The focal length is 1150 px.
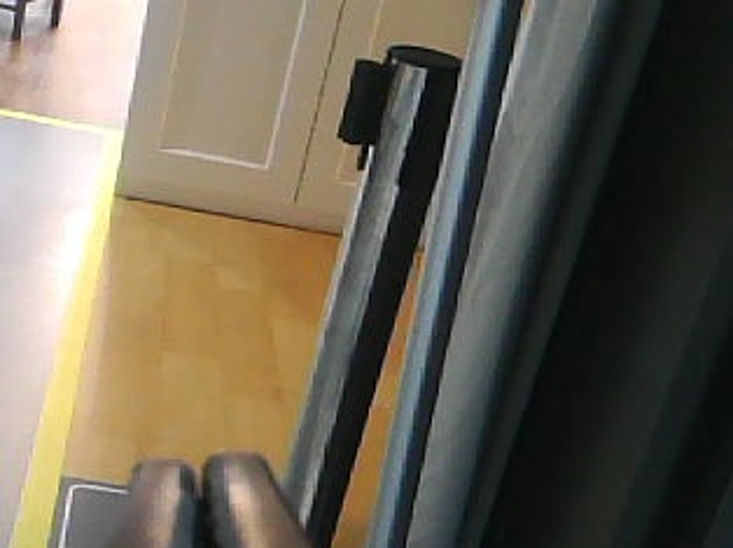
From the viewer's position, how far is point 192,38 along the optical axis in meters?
2.732

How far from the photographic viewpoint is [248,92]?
2798 millimetres

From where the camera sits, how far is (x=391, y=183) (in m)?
0.892

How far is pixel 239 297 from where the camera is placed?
7.863 feet

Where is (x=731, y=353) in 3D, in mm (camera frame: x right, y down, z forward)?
(96, 21, 328)

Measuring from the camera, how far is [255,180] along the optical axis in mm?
2888

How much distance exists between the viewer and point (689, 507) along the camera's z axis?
0.333 metres

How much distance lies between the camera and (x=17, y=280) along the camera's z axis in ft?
7.519

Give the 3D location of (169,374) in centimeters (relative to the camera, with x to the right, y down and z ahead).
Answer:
(-34.9, 18.0, 203.3)

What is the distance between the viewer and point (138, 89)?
2.793 m

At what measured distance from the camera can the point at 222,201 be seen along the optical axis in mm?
2906
